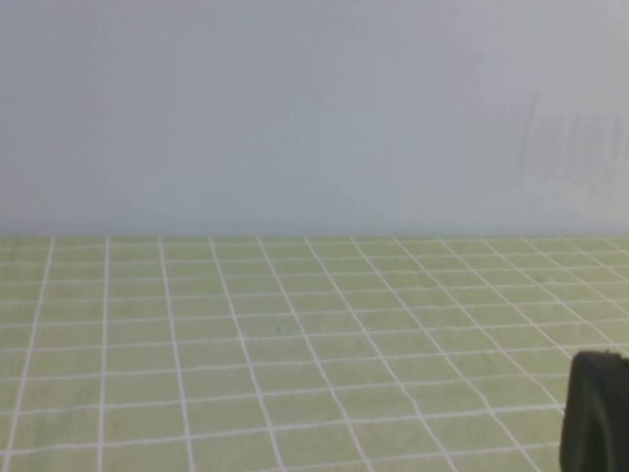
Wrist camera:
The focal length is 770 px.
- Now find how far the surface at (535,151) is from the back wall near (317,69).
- about 242 mm
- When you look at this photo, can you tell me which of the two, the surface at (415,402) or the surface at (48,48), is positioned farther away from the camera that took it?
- the surface at (48,48)
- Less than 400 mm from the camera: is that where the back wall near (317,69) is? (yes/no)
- no
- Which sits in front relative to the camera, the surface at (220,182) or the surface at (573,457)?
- the surface at (573,457)
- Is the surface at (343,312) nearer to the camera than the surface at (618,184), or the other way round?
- the surface at (343,312)
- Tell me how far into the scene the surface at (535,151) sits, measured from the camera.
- about 782 mm
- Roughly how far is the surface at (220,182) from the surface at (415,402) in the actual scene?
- about 335 mm
